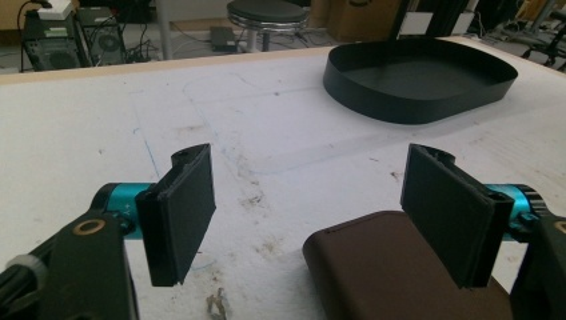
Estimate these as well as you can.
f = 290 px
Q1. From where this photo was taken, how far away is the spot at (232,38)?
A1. Roughly 2.156 metres

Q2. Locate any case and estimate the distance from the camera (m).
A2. (373,274), 0.137 metres

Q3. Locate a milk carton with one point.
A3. The camera can't see the milk carton from here.

